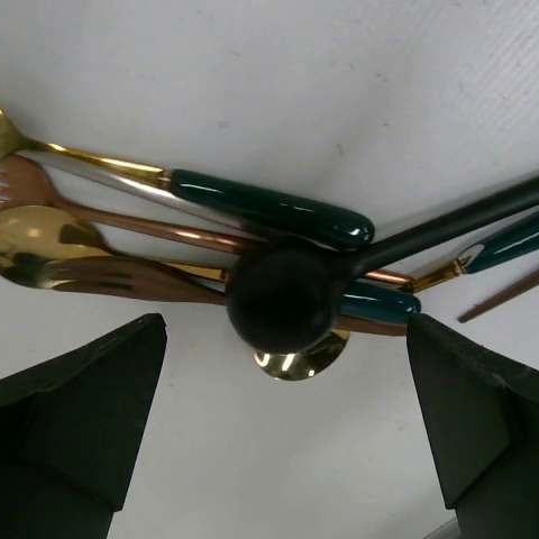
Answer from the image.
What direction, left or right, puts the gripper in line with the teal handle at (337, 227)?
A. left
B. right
B. right
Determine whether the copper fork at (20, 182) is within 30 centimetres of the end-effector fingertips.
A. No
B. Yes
B. Yes
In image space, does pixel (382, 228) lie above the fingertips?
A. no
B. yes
B. yes
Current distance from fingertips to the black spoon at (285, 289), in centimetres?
1.6 centimetres
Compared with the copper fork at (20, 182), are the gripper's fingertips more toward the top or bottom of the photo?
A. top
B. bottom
B. bottom
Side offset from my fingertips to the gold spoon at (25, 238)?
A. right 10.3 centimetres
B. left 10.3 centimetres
B. left 10.3 centimetres
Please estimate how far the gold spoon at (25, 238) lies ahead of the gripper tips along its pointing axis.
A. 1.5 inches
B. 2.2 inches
A. 1.5 inches
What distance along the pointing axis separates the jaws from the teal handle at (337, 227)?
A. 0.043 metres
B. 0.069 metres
A. 0.043 metres
